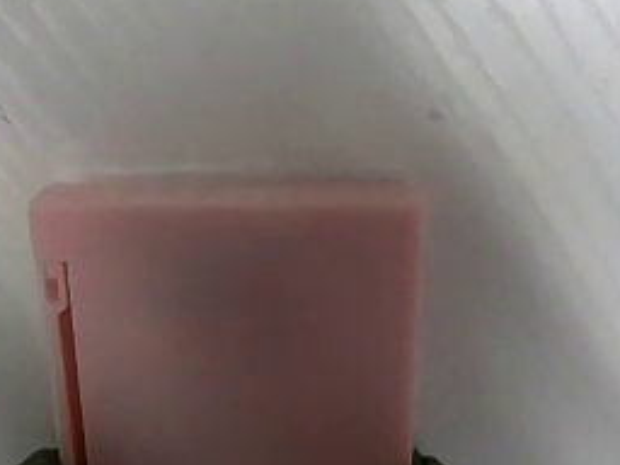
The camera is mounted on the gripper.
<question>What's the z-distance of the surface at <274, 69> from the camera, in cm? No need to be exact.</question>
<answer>Approximately 13 cm.</answer>
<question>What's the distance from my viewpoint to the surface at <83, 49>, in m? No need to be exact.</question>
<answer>0.13 m.</answer>
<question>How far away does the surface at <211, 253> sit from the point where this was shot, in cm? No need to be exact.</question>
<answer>That's 13 cm.</answer>
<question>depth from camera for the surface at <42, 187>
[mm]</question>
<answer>135 mm.</answer>
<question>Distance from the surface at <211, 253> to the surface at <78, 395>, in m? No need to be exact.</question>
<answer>Around 0.03 m, point to point.</answer>
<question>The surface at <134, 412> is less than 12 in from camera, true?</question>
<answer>Yes.</answer>
